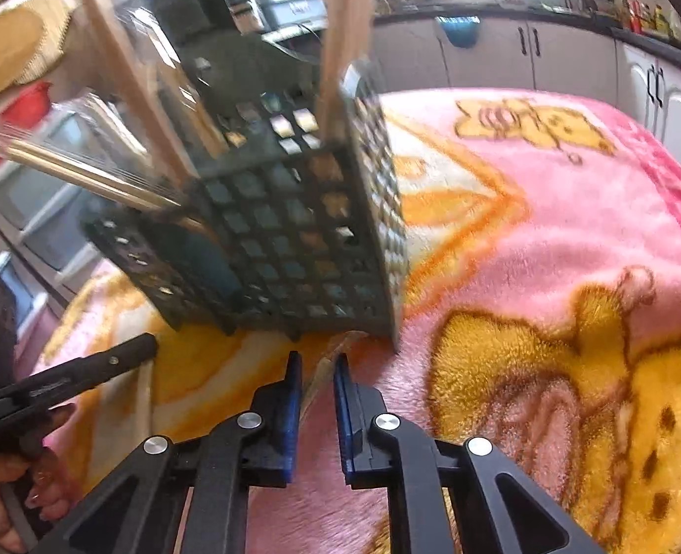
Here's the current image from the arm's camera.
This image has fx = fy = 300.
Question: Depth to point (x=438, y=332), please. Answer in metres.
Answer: 0.147 metres

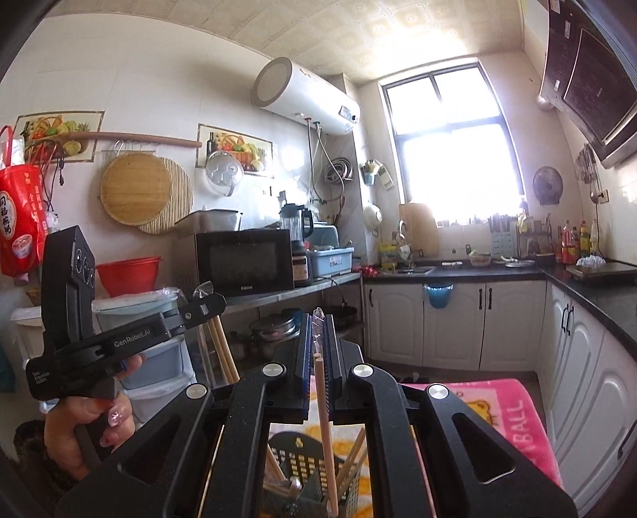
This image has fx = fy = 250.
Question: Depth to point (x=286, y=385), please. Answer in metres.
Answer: 0.076 metres

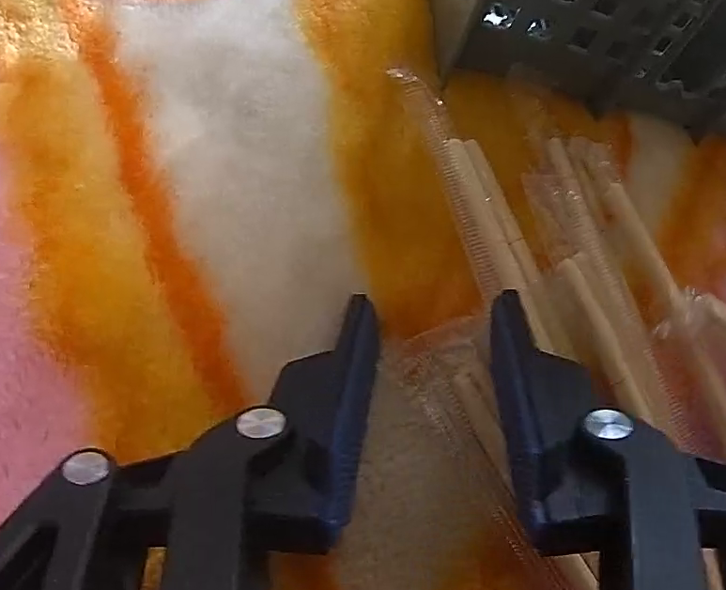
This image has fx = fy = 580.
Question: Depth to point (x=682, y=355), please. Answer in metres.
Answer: 0.142 metres

